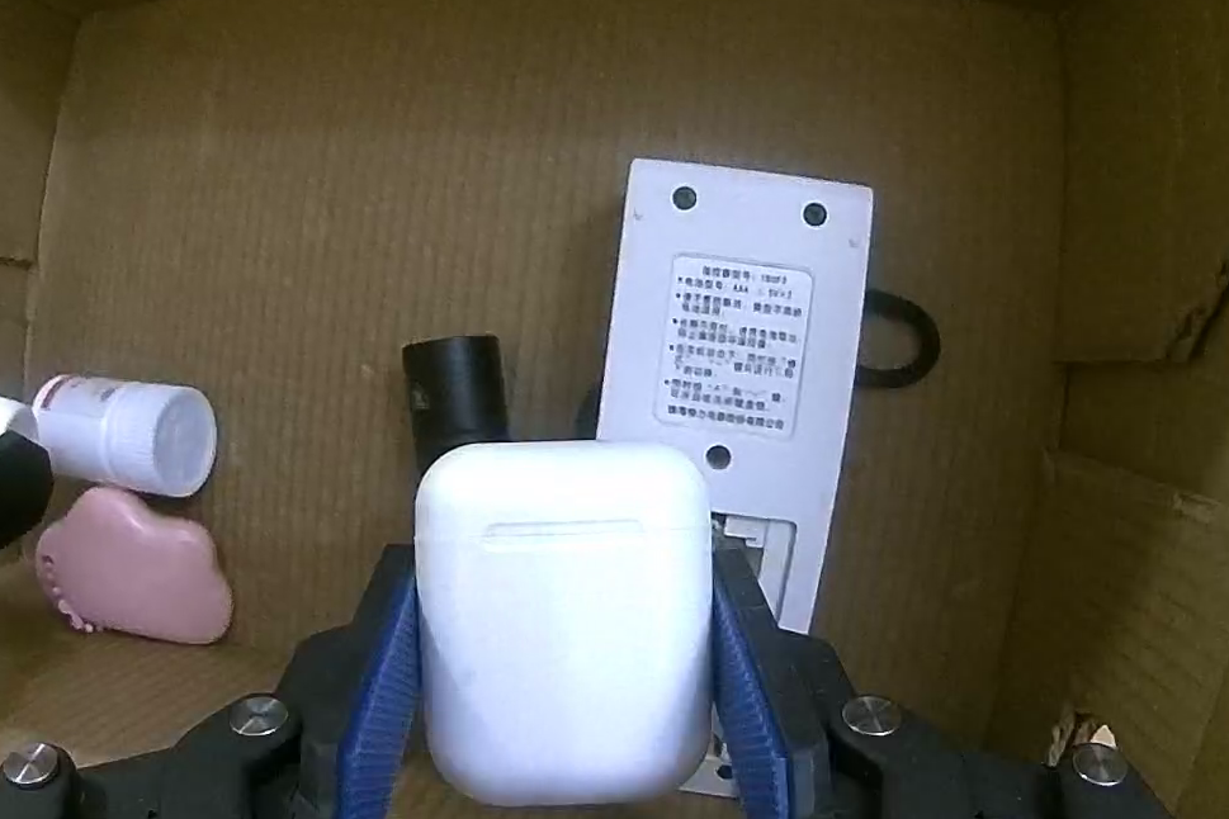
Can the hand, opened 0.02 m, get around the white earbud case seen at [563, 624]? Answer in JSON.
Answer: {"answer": false}
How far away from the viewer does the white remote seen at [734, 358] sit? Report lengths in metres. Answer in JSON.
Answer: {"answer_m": 0.133}
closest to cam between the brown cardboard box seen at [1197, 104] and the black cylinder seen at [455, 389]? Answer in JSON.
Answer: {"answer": "brown cardboard box"}
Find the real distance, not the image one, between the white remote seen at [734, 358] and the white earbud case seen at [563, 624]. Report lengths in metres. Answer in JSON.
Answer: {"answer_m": 0.057}
